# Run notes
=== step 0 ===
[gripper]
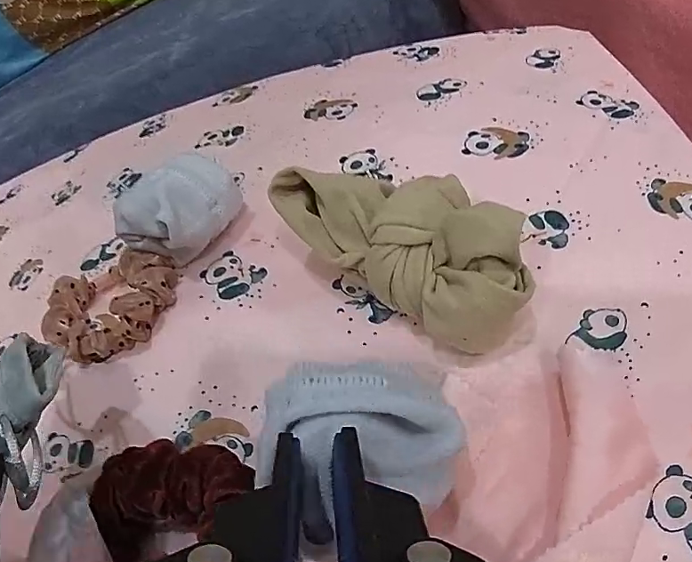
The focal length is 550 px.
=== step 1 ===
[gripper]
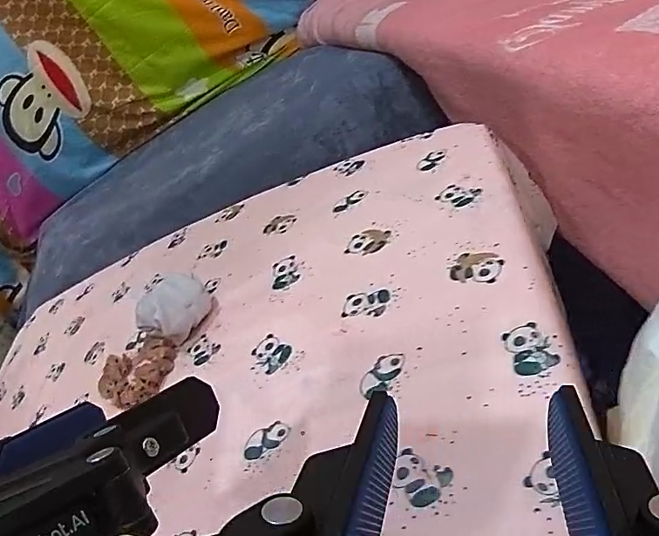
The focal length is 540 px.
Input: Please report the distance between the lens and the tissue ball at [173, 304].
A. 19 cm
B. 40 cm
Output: B
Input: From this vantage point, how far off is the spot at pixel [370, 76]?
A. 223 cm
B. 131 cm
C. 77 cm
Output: C
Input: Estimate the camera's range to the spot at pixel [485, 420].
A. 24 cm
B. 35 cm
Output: A
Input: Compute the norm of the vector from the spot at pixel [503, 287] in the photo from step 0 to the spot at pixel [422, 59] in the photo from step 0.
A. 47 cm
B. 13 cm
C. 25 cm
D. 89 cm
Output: C
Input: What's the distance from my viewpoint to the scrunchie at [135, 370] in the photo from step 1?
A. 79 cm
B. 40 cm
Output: B
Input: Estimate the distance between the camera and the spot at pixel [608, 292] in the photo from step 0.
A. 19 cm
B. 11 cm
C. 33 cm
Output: A
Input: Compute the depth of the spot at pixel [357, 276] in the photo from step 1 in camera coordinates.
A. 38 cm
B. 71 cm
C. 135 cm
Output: A
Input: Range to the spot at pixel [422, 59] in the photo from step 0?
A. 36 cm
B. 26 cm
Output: A
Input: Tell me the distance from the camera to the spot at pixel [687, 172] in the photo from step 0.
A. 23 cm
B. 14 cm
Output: A
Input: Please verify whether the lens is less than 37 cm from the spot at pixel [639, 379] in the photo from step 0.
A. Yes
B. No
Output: A
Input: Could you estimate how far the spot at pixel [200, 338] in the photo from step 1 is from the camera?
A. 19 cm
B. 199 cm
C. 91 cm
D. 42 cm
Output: D
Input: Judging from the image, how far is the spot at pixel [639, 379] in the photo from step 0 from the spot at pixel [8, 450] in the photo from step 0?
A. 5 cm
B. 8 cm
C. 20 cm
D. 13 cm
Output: C
